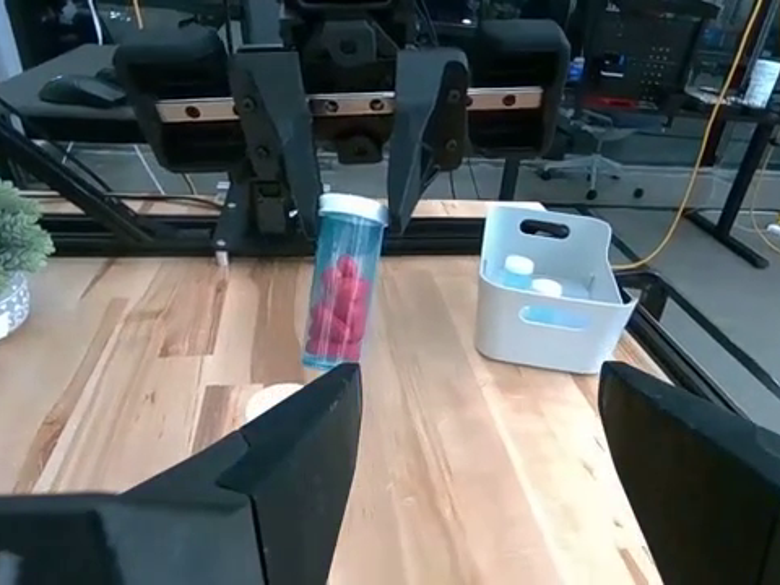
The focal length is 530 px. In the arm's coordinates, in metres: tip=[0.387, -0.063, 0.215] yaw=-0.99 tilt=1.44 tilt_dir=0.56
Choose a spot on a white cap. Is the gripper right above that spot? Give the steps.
White cap: at (519, 265)
Going straight down, the gripper lands: below the image
Gap right in the image ≈ 0.085 m
Gap up in the image ≈ 0.383 m
Image right, in the arm's axes = (cos(yaw), sin(yaw)) = (cos(-0.99), sin(-0.99)) = (0.549, -0.836)
Image up, in the arm's axes = (-sin(yaw), cos(yaw)) = (0.836, 0.549)
Move = gap right × image right + gap up × image up = 0.085 × (0.549, -0.836) + 0.383 × (0.836, 0.549) = (0.367, 0.139) m
Goal = tip + move = (0.387, -0.063) + (0.367, 0.139) = (0.754, 0.076) m
Length of the move = √(0.367² + 0.139²) = 0.392 m
Lined up (within 0.02 m)? 0.392 ≥ 0.02, so no
